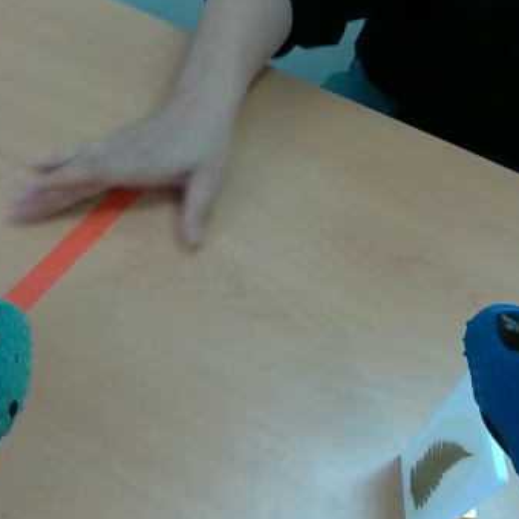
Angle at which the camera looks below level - 49 degrees
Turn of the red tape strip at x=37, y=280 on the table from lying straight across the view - 63 degrees
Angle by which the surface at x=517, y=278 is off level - 0 degrees
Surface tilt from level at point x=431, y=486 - 86 degrees
